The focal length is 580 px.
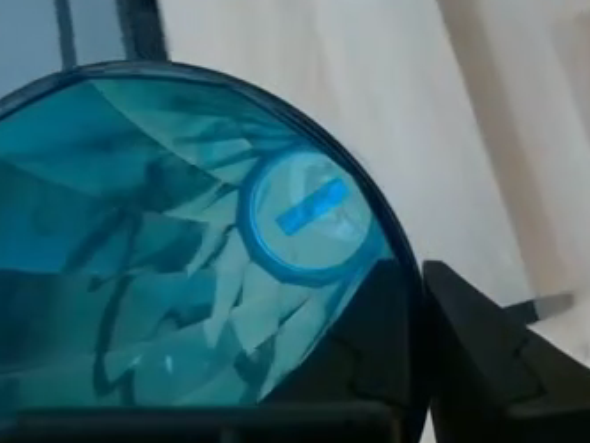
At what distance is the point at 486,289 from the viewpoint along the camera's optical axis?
29.4 centimetres

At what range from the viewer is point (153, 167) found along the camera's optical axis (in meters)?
0.133

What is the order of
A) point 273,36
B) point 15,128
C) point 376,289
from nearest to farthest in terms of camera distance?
1. point 376,289
2. point 15,128
3. point 273,36

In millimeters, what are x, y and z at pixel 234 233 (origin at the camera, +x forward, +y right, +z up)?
(140, -14, -3)

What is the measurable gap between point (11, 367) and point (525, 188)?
0.384 meters

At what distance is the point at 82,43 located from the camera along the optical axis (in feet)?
6.896

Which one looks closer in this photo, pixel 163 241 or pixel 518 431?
pixel 518 431

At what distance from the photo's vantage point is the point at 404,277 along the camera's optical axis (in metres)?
0.096

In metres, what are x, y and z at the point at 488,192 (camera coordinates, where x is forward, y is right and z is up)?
(0.298, 0.104, 0.016)

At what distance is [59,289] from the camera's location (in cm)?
13.6

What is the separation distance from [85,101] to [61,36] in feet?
7.534

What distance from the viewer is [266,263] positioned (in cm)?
13.8

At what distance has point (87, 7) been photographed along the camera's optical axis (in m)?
2.111

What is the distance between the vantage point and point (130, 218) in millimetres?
138

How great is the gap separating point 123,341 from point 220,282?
0.082 ft

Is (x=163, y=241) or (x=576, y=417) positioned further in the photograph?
(x=163, y=241)

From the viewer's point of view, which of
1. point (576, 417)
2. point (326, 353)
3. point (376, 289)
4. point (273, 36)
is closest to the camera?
point (576, 417)

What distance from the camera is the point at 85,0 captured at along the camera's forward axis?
212.2 cm

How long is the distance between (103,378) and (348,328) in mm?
78

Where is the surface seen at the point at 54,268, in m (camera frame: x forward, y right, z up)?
(0.136, -0.054, -0.010)

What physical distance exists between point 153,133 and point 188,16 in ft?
1.058

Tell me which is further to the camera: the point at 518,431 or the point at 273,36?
the point at 273,36

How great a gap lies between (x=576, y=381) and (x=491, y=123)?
415 mm
